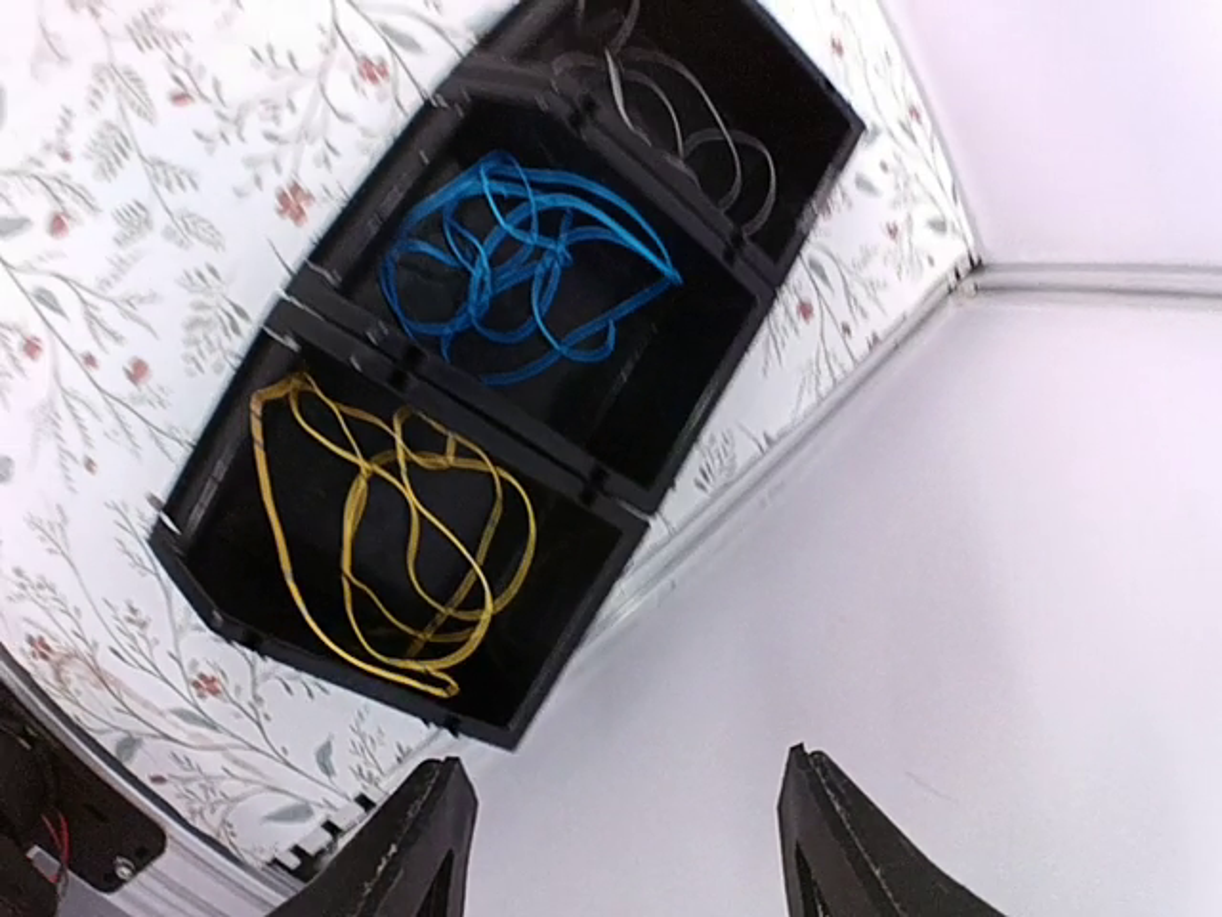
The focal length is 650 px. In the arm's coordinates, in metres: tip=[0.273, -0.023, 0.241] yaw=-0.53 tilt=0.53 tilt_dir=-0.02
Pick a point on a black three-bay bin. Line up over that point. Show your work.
Black three-bay bin: pixel (613, 438)
Going straight down, the gripper lands at: (393, 487)
Error right in the picture ≈ 0.105 m
Error up in the picture ≈ 0.016 m
Picture right, in the arm's axes = (cos(yaw), sin(yaw)) = (cos(-0.53), sin(-0.53)) = (0.863, -0.506)
Picture up, in the arm's axes = (-sin(yaw), cos(yaw)) = (0.506, 0.863)
Move = error right × picture right + error up × picture up = 0.105 × (0.863, -0.506) + 0.016 × (0.506, 0.863) = (0.099, -0.039) m
Target = tip + move = (0.273, -0.023) + (0.099, -0.039) = (0.372, -0.062) m
Distance to move = √(0.099² + (-0.039)²) = 0.106 m
Lined up before moving (within 0.02 m)? 0.106 ≥ 0.02, so no
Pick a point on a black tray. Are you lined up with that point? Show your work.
Black tray: pixel (214, 543)
Going straight down, the gripper lands at: (393, 487)
Error right in the picture ≈ -0.087 m
Error up in the picture ≈ -0.012 m
Picture right, in the arm's axes = (cos(yaw), sin(yaw)) = (cos(-0.53), sin(-0.53)) = (0.863, -0.506)
Picture up, in the arm's axes = (-sin(yaw), cos(yaw)) = (0.506, 0.863)
Move = error right × picture right + error up × picture up = -0.087 × (0.863, -0.506) + (-0.012) × (0.506, 0.863) = (-0.081, 0.034) m
Target = tip + move = (0.273, -0.023) + (-0.081, 0.034) = (0.192, 0.011) m
Distance to move = √((-0.081)² + 0.034²) = 0.088 m
Lined up (within 0.02 m)? 0.088 ≥ 0.02, so no
